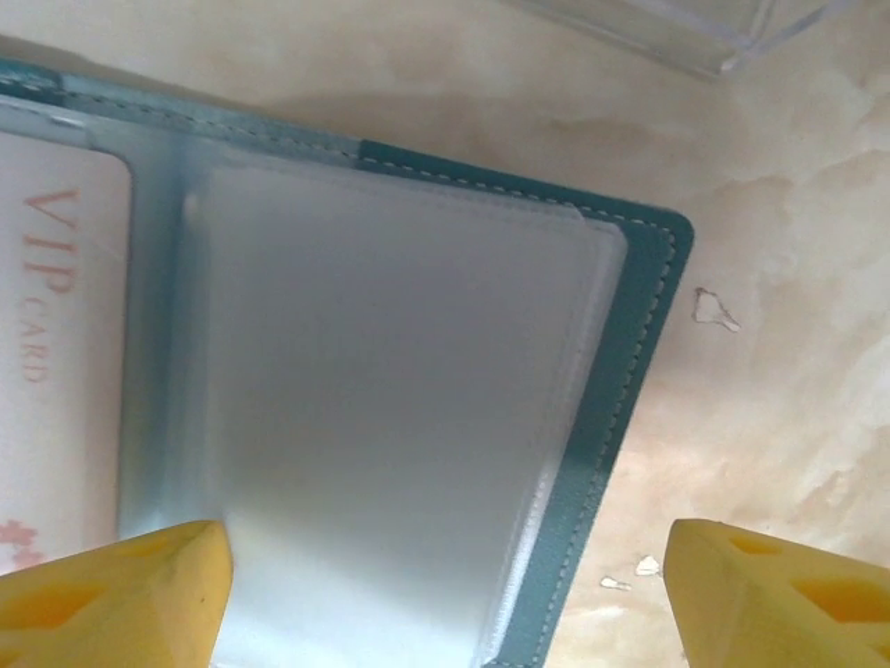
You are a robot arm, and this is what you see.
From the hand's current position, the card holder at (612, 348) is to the right.
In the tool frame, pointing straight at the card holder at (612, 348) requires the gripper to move up.
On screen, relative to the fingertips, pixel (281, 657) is lower.
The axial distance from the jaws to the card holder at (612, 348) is 2.2 centimeters.
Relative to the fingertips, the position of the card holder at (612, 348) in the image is higher.
